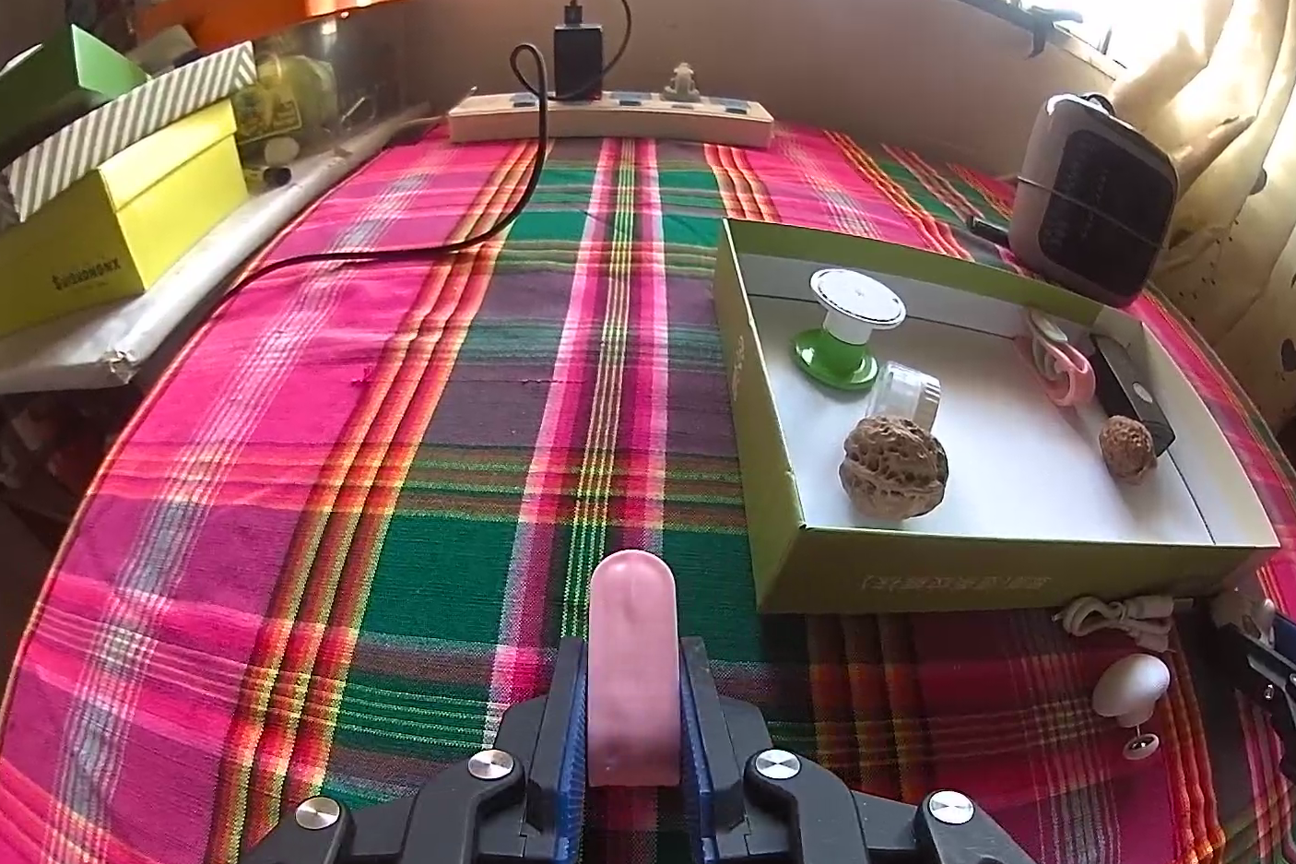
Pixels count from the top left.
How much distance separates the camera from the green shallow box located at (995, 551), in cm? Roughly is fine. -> About 11 cm
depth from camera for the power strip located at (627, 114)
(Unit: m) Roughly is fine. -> About 0.35 m
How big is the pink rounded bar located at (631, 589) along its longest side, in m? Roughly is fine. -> About 0.05 m
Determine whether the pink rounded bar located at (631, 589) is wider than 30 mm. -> No
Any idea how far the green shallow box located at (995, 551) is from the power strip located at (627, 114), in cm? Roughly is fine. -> About 40 cm
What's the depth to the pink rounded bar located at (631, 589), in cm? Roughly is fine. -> About 11 cm
